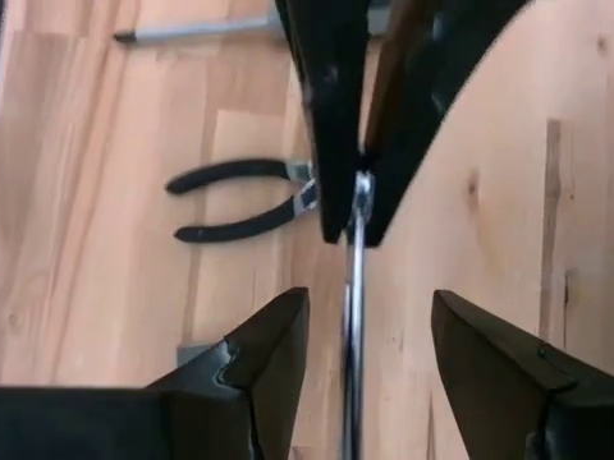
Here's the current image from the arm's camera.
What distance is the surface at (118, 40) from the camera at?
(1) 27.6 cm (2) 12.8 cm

1

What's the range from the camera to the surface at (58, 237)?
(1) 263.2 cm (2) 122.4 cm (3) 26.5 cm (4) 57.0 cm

3

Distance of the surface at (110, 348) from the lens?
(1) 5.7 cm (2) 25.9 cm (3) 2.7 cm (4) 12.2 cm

2

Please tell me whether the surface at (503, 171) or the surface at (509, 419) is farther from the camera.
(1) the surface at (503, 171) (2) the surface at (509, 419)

1

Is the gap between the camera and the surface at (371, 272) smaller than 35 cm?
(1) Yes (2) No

1

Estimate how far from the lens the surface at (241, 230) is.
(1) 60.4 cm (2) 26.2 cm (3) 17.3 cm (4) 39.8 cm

2

